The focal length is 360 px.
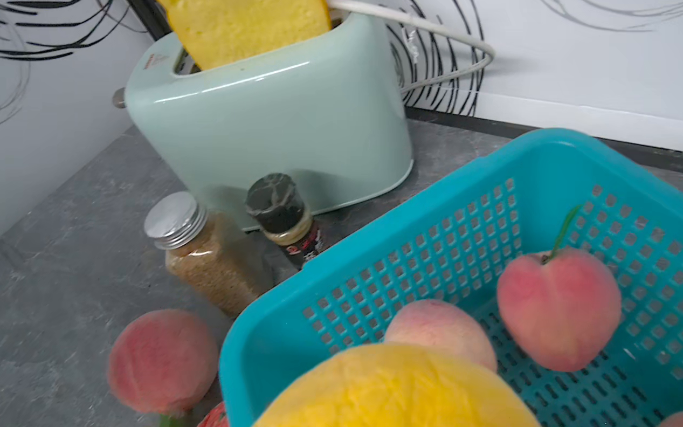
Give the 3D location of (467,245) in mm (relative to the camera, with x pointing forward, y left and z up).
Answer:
(254, -93, -22)

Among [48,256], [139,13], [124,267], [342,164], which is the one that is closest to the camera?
[342,164]

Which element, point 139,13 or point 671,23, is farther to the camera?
point 139,13

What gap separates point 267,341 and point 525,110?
0.37m

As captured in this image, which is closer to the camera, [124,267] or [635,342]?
[635,342]

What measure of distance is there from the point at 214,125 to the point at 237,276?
0.12 m

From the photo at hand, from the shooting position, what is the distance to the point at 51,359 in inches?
15.90

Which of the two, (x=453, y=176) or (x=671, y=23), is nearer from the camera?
(x=453, y=176)

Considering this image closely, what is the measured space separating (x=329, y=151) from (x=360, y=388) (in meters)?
0.27

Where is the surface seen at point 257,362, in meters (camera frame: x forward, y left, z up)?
(0.219, 0.047, -0.082)

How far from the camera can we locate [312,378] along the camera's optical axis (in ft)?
0.25

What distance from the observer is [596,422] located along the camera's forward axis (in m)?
0.21

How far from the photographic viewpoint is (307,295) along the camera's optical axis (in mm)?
226

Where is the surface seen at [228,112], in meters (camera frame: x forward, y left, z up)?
(0.304, 0.086, 0.074)

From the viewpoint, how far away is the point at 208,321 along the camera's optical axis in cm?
36.7

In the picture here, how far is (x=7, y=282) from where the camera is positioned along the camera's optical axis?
1.664 ft

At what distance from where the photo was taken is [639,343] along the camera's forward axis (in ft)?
0.70

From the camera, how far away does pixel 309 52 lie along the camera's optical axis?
10.99 inches

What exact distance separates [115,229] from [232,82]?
317 mm

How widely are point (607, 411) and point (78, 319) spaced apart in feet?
1.64

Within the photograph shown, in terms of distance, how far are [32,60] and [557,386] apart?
0.79m

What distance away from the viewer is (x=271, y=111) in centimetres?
30.3

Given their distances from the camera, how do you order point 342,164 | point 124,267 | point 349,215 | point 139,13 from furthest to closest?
1. point 139,13
2. point 124,267
3. point 349,215
4. point 342,164
